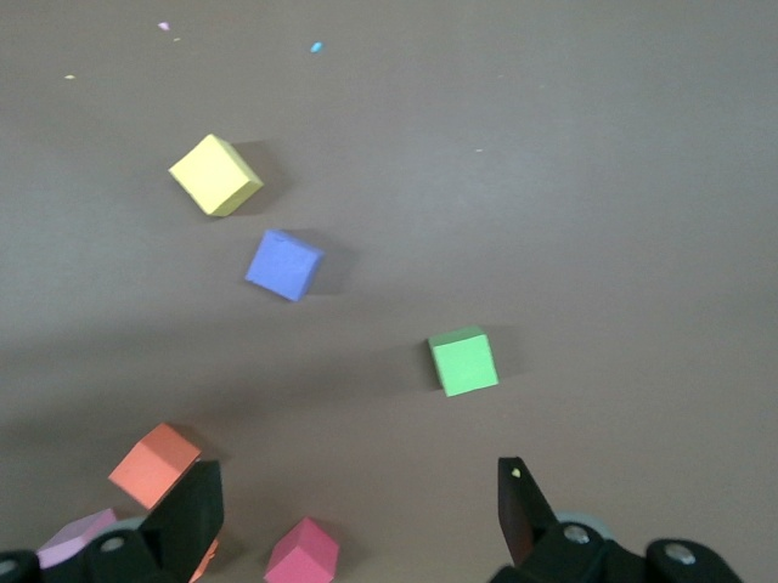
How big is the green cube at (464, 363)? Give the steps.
True size ≈ 6.6 cm
Edge pixels: (456, 332), (471, 390)
Size in pixels = √((471 - 456)² + (390 - 332)²) = 60 px
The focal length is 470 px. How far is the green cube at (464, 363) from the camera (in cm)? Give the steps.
Depth = focal length × true size / size in pixels = 470 × 6.6 / 60 = 51.7 cm
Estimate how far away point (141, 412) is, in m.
0.591
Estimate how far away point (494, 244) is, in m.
0.563
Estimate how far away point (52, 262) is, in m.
0.570
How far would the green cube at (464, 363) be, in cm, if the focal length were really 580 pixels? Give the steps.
Depth = focal length × true size / size in pixels = 580 × 6.6 / 60 = 63.8 cm
